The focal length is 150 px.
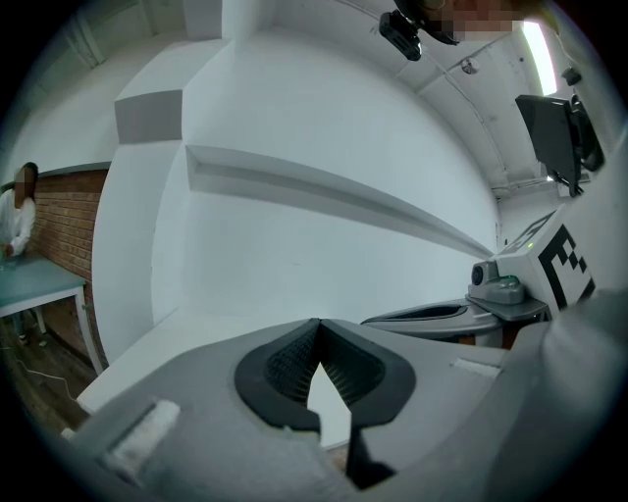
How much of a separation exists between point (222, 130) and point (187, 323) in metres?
0.800

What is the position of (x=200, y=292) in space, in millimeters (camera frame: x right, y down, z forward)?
(-532, 207, 570)

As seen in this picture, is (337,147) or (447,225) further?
(447,225)

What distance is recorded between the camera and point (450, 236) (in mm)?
1277

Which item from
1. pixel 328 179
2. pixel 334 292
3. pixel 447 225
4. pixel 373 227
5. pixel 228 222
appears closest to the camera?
pixel 228 222

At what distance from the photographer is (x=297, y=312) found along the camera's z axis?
0.726 meters

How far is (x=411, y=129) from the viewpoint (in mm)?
885

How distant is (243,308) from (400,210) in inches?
44.38

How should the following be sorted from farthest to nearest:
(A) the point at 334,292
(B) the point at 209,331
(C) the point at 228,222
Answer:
1. (A) the point at 334,292
2. (C) the point at 228,222
3. (B) the point at 209,331

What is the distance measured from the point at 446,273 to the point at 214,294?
1.972 meters

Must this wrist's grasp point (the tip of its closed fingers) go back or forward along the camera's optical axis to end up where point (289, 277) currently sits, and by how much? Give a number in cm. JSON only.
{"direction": "forward", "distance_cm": 60.7}

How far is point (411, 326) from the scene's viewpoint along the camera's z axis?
0.279 feet

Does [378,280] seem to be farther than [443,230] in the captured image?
No

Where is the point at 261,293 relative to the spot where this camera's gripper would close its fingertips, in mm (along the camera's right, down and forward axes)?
(-268, 166, 559)

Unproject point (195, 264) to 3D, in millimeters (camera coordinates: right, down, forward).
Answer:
(-546, 74, 565)

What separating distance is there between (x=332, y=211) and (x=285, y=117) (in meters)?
0.529

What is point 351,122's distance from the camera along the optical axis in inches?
26.40

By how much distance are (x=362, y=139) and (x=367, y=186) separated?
0.284 metres

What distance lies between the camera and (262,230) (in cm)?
67.4

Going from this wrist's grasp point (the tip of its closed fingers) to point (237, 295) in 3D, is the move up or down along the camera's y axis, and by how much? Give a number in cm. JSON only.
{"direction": "down", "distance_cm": 17.1}

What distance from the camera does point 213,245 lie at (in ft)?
1.956

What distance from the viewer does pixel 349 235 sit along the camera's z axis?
83.3 cm

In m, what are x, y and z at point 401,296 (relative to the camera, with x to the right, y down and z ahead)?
(0.643, 0.364, 0.988)

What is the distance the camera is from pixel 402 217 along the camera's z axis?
3.260ft

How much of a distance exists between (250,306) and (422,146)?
5.432 ft

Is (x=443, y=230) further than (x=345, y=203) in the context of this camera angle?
Yes

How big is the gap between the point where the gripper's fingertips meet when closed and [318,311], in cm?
71.6
